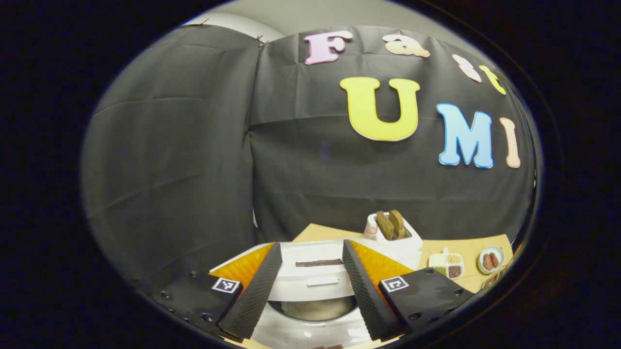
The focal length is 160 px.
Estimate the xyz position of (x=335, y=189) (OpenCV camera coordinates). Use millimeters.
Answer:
(119, 64, 709)

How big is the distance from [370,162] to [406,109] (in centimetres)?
30.7

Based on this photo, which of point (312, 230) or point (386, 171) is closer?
point (386, 171)

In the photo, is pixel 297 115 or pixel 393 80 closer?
pixel 393 80

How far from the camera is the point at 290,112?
70.2 centimetres

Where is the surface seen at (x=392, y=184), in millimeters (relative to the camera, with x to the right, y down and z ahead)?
(353, 36, 600)

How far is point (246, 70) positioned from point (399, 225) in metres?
1.168

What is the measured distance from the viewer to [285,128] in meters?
0.732

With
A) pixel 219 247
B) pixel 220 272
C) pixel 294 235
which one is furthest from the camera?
pixel 294 235

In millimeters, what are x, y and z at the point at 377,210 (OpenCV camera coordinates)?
(307, 172, 648)

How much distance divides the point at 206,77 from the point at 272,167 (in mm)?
692

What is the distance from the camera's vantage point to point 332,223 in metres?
0.753

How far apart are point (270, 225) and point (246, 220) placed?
6.77 inches

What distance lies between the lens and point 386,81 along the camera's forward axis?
48.6 cm

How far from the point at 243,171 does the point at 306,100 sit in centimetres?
54.6

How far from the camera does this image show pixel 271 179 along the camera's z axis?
0.839 meters

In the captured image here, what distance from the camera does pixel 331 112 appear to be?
2.048ft

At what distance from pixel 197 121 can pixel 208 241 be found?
0.672m

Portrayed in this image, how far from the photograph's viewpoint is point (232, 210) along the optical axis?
2.484 ft

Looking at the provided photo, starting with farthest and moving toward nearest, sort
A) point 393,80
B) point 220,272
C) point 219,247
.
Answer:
point 219,247, point 393,80, point 220,272

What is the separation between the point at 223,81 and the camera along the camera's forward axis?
1.909 feet

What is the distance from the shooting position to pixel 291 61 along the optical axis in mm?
647

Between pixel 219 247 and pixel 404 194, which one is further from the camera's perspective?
pixel 219 247
